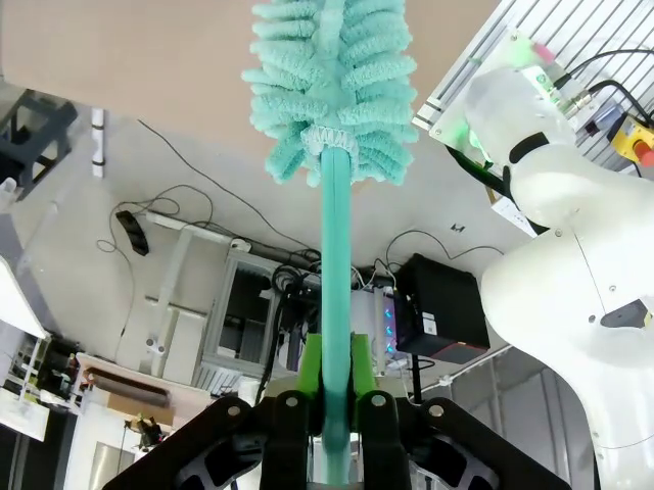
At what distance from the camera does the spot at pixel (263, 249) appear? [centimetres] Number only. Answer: 204.4
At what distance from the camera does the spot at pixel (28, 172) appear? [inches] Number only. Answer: 46.3
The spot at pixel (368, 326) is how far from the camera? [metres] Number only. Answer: 2.035
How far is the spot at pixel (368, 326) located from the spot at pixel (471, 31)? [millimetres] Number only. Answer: 1819
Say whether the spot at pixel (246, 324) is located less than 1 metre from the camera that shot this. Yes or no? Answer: No
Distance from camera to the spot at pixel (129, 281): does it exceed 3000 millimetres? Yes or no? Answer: No
